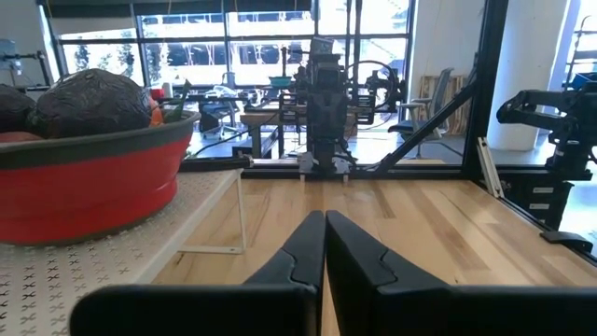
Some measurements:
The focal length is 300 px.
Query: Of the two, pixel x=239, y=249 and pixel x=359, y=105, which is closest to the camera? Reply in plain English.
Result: Pixel x=239, y=249, by the look of it.
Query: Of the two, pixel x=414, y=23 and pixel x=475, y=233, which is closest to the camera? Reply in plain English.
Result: Pixel x=475, y=233, by the look of it.
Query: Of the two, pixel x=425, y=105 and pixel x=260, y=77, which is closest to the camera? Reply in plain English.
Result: Pixel x=425, y=105, by the look of it.
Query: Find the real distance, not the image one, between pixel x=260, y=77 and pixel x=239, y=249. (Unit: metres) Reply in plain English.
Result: 4.01m or so.
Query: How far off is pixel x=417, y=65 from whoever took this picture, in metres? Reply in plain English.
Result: Around 4.00m.
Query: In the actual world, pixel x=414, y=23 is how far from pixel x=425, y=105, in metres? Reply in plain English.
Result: Estimated: 1.45m.
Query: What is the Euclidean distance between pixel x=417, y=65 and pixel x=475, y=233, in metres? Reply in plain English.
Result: About 4.02m apart.
